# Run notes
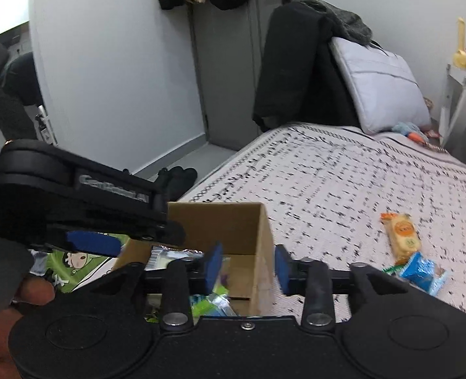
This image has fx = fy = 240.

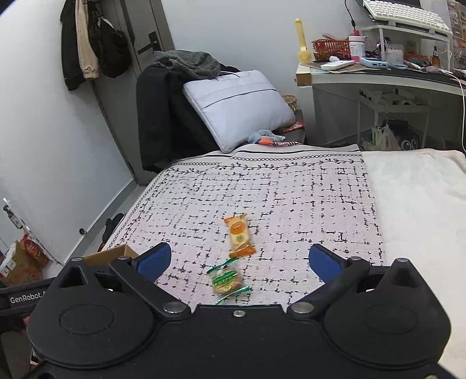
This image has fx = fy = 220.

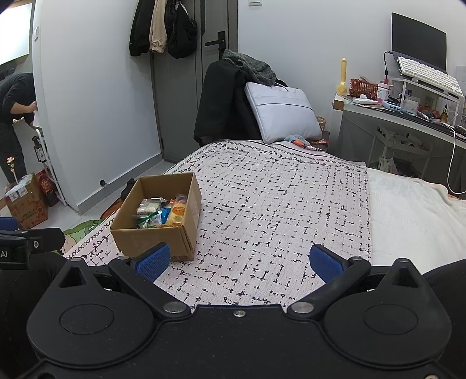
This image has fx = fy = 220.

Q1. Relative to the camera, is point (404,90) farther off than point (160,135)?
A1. No.

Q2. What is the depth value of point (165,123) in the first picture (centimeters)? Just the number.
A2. 141.7

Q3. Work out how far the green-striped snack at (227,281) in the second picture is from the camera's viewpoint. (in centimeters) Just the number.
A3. 32.6

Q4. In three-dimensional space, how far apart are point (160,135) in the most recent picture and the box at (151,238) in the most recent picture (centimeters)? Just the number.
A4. 160.5

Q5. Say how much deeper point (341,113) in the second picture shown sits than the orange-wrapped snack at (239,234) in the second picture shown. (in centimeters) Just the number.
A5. 47.2

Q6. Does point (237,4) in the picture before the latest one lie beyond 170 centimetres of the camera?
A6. No.

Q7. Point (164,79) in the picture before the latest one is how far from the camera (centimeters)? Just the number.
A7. 58.4

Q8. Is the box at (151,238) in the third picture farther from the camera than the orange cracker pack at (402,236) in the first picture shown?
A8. Yes.

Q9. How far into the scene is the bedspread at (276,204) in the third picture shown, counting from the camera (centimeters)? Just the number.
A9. 54.4

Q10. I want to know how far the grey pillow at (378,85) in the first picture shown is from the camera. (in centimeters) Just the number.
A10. 51.7

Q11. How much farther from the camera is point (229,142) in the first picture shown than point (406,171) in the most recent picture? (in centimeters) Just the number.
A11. 73.3

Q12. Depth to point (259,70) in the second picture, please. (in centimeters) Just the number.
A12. 88.5

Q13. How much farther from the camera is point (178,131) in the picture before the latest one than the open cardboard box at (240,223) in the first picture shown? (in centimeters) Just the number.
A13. 37.6

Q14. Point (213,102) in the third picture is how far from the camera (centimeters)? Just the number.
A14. 83.3

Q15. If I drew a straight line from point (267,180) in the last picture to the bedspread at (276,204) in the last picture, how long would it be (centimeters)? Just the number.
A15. 12.0

